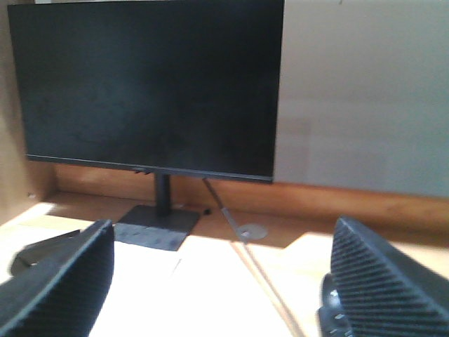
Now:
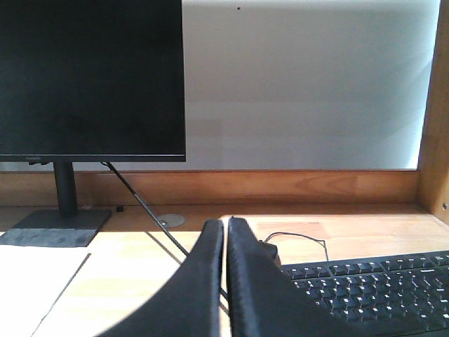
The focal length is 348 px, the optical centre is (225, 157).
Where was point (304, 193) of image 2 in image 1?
[397, 217]
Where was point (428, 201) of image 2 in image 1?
out of view
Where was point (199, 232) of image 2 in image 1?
[280, 249]
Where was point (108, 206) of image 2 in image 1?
[197, 207]
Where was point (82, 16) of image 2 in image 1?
[186, 44]
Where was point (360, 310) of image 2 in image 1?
out of view
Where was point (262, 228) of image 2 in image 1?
hidden
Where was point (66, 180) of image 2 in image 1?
[164, 184]
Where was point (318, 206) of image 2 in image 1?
[412, 234]
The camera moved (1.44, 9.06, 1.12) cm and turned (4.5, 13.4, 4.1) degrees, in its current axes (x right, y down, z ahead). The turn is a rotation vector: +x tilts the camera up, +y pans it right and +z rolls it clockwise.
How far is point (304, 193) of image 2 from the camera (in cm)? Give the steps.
Same point in image 1: (397, 217)
Lens distortion: small
Corrected for the turn = (397, 217) rotated by (-4.5, -13.4, -4.1) degrees = (311, 231)
Disparity in y = 231 − 193 = 38 px
Pixels from centre = 231 − 157 = 74 px
Depth = (focal length × move down − pixels from centre × move ahead) / disparity = (348 × 9.06 − 74 × 1.12) / 38 = (3152.88 − 82.88) / 38 = 3070 / 38 = 80.8 cm
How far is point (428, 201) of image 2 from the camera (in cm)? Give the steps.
Same point in image 1: out of view, so can't triangulate
Estimated depth ≈ 77.1 cm
